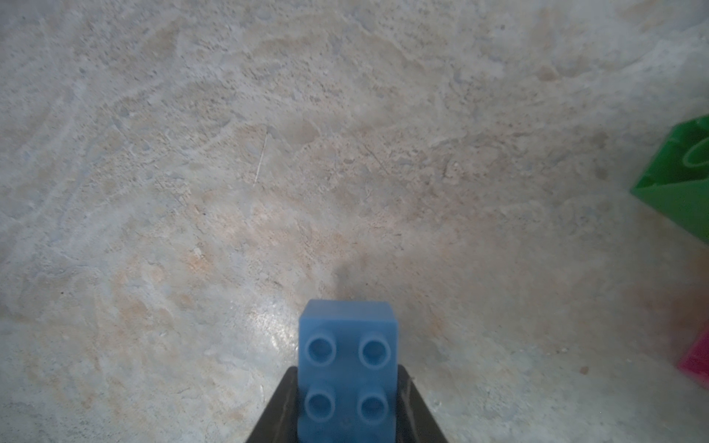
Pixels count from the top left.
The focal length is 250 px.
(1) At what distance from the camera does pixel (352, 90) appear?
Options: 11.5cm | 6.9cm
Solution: 11.5cm
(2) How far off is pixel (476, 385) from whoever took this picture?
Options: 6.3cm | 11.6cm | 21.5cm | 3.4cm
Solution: 11.6cm
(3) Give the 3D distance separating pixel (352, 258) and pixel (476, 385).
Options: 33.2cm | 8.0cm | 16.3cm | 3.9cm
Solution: 8.0cm
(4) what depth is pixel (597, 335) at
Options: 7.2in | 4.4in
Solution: 4.4in
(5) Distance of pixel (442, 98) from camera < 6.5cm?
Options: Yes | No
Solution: No
